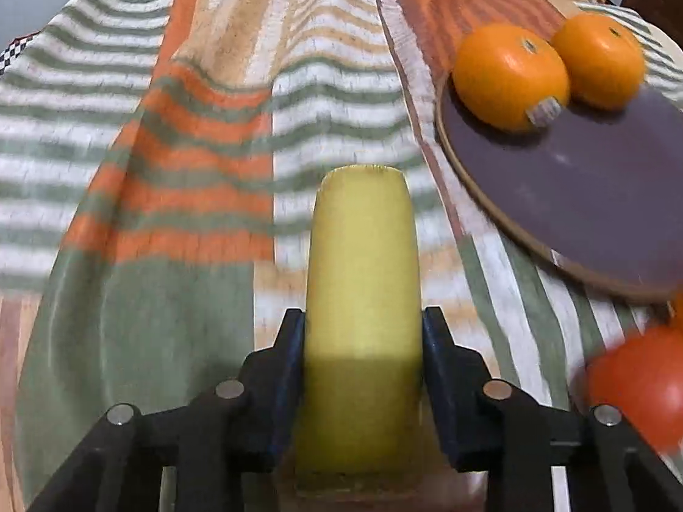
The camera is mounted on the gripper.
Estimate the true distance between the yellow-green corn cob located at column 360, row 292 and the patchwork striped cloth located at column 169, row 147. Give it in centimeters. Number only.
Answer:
12.2
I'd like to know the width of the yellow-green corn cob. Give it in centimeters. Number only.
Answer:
3.3
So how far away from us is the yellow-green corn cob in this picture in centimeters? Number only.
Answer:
10.5
